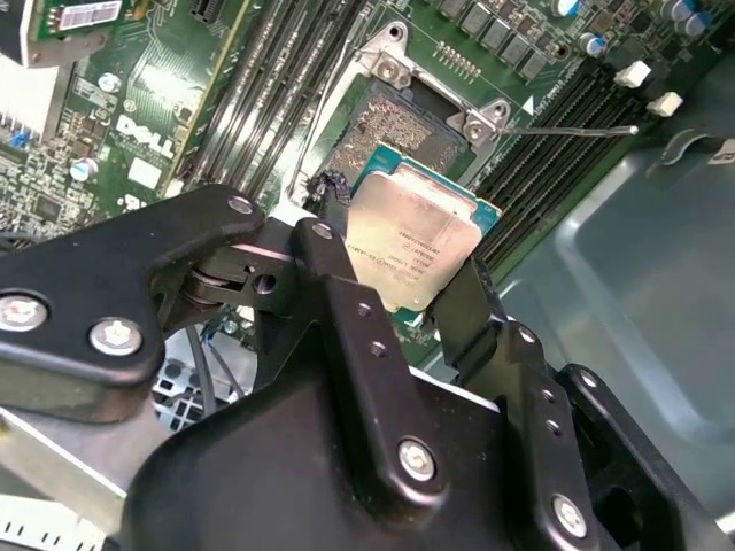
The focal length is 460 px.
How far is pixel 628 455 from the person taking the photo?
97 mm

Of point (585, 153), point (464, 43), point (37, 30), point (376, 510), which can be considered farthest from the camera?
point (585, 153)

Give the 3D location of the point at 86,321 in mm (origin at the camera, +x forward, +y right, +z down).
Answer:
(62, -38, 7)

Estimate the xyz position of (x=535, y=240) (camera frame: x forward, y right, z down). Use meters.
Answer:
(0.237, 0.088, -0.016)

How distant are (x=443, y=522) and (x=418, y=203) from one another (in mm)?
94

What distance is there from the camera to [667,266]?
0.170 metres

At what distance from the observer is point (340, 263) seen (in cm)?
10.6

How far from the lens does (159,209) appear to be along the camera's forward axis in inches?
3.61

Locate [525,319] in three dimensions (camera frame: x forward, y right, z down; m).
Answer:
(0.222, 0.078, 0.023)

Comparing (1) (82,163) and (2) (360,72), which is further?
(1) (82,163)

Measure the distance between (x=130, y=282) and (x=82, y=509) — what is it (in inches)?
1.27

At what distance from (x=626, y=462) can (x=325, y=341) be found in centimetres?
7.0

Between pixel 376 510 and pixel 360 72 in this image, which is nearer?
pixel 376 510

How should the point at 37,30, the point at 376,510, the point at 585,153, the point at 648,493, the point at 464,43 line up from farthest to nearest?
the point at 585,153 > the point at 464,43 > the point at 37,30 > the point at 648,493 > the point at 376,510

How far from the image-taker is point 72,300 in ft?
0.209

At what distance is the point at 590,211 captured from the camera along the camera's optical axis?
0.730 feet

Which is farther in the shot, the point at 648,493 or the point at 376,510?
the point at 648,493

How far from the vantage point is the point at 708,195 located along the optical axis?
16.9cm

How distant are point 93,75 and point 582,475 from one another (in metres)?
0.227

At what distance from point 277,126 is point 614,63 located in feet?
0.455

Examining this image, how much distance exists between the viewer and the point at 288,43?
18.4 cm

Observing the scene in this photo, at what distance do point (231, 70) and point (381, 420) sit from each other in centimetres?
16.5

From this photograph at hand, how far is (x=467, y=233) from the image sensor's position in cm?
14.6
